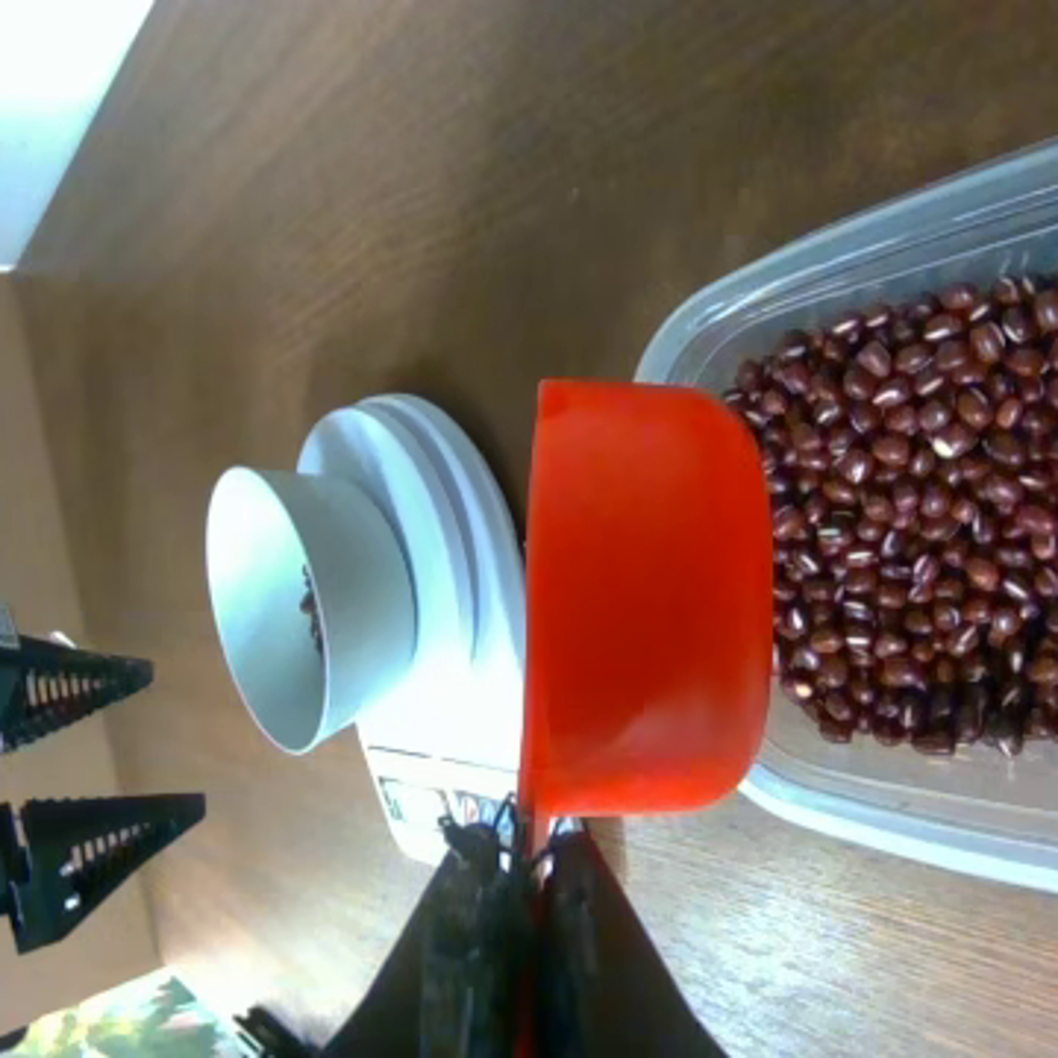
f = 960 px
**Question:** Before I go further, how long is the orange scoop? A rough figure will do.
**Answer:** 50 mm

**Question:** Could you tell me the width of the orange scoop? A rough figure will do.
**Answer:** 28 mm

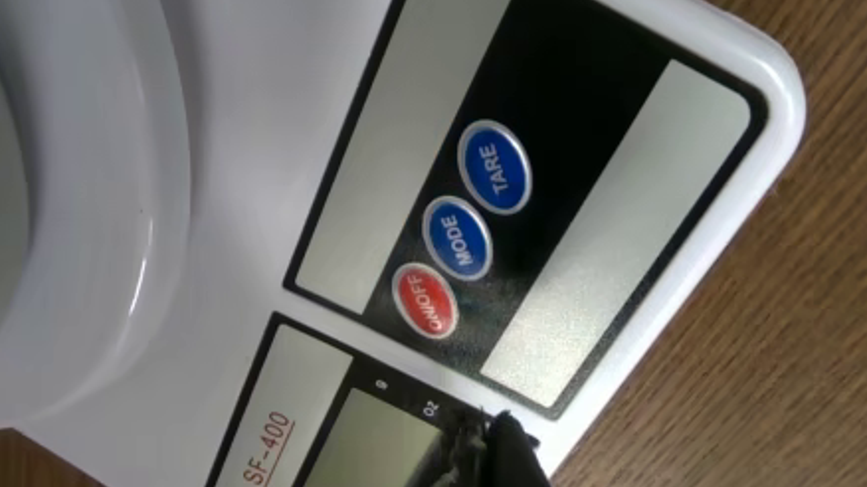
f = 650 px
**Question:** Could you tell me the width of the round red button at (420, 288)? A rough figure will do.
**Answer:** 14 mm

